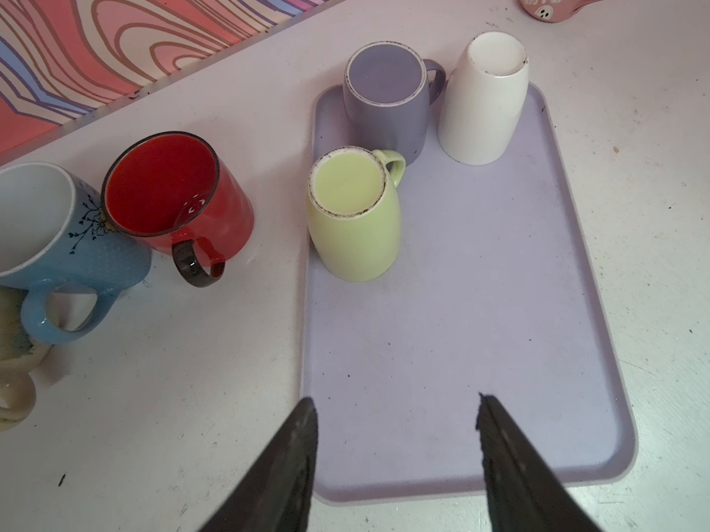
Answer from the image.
If the green mug @ <354, 218> and the white mug @ <486, 89> were packed in a box in reverse order from how the photo shows them, which side would the white mug @ <486, 89> be on, right or left? Left.
If the green mug @ <354, 218> were pushed toward the right edge of the photo, would it get horizontally farther from the white mug @ <486, 89>? No.
If this photo were rotated 180 degrees, would the lilac tray @ <483, 315> end up right of centre? No.
